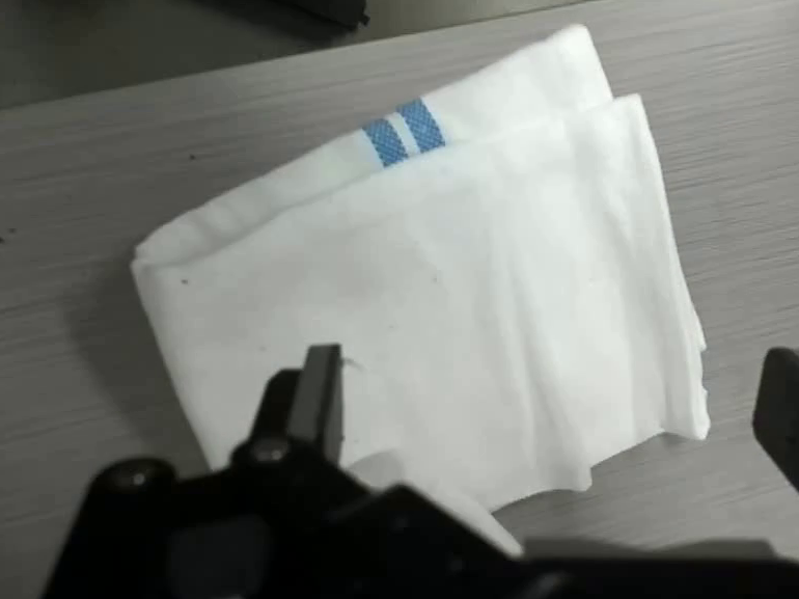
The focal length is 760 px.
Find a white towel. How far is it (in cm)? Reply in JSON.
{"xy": [479, 264], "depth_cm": 28.4}
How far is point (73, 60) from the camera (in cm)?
104.3
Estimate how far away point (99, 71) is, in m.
1.05
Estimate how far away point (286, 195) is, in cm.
26.9
